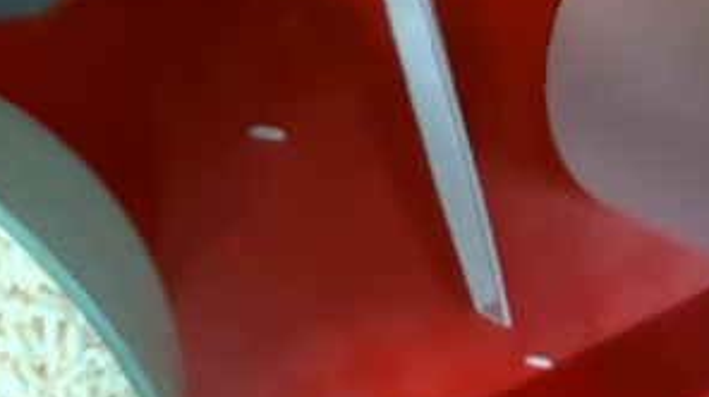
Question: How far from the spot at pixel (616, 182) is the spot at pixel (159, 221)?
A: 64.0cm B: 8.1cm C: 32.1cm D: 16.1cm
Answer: B

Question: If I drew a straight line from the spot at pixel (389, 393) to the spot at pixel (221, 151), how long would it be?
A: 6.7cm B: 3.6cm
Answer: A

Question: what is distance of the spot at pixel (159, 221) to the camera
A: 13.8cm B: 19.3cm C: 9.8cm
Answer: A

